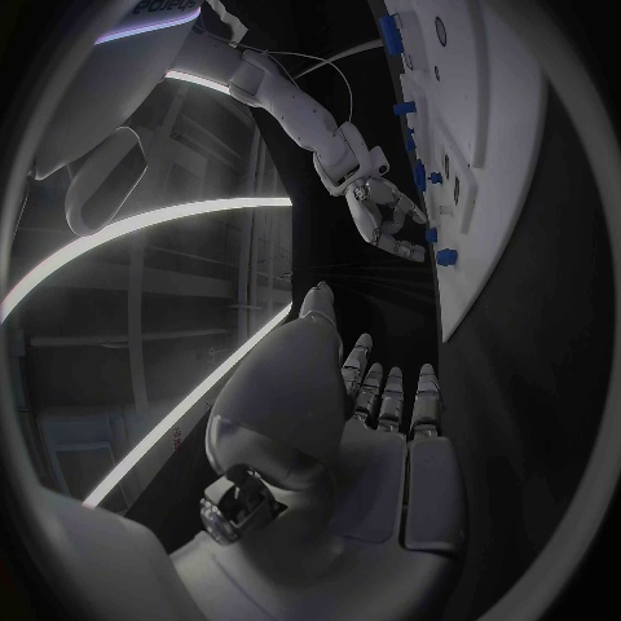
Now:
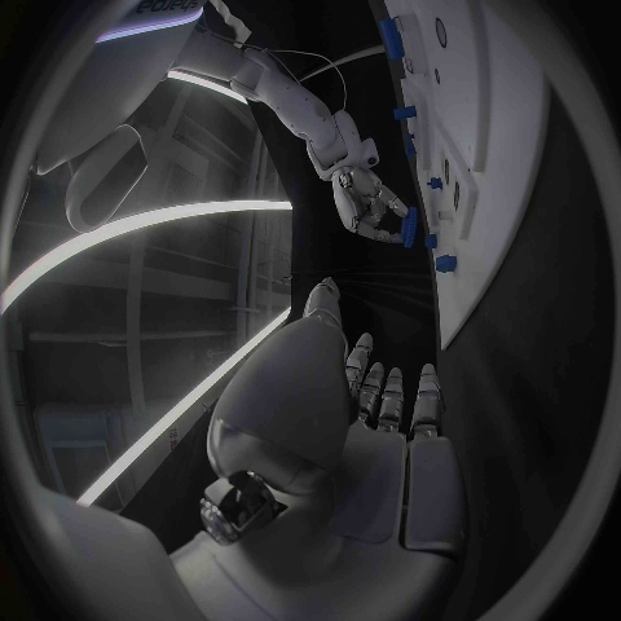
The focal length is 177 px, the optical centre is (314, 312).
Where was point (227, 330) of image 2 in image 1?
[228, 328]
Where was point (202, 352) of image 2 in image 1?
[204, 351]
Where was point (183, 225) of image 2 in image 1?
[182, 225]
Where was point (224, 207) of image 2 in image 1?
[223, 205]
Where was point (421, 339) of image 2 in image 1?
[422, 333]
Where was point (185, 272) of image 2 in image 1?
[186, 271]
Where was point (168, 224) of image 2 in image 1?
[168, 224]
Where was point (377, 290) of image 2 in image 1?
[377, 285]
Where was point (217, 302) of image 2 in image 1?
[218, 300]
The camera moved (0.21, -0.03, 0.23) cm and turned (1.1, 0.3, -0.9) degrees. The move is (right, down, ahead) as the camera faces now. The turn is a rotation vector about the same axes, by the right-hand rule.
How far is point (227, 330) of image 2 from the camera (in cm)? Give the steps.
Match in image 1: (228, 328)
Lens distortion: too large to triangulate
Depth by eye ≈ 225.5 cm
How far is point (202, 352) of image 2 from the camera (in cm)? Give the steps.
Match in image 1: (204, 351)
Lens distortion: too large to triangulate
Depth by eye ≈ 201.2 cm
